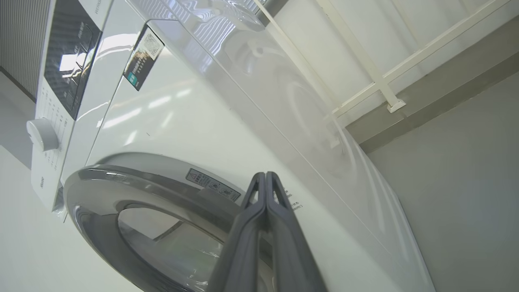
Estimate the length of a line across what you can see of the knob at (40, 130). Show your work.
Actual size ≈ 4.9 cm
Edges: (36, 119), (49, 150)
Apparent size = √((49 − 36)² + (150 − 119)²) = 34 px
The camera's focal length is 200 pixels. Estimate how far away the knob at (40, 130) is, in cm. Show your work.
Depth = focal length × actual size / apparent size = 200 × 4.9 / 34 = 28.8 cm
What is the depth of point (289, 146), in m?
0.228
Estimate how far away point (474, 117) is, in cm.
63.7
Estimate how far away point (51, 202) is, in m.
0.418
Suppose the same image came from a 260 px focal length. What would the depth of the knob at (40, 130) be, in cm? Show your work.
Depth = focal length × actual size / apparent size = 260 × 4.9 / 34 = 37.5 cm
